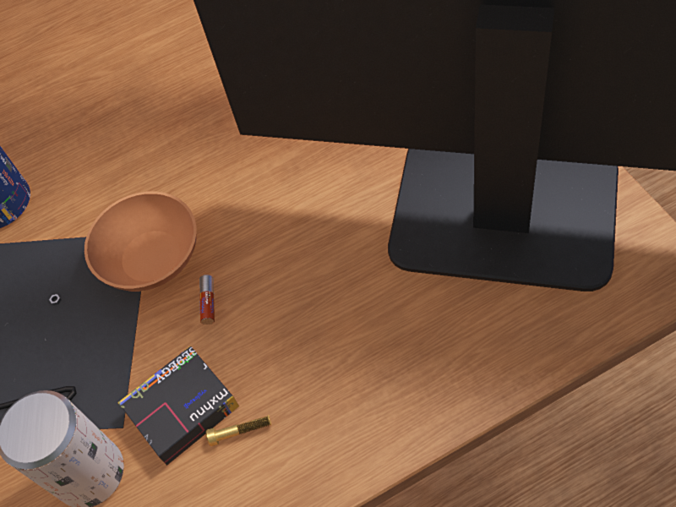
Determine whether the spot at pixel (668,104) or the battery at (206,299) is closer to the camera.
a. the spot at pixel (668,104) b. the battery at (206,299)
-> a.
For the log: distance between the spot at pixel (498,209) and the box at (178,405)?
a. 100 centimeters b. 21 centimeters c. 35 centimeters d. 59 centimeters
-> c.
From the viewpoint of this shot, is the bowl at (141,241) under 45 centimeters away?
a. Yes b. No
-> b.
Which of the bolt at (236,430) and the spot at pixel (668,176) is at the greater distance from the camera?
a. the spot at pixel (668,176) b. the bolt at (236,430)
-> a.
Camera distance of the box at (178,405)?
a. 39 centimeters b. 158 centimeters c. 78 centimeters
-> c.
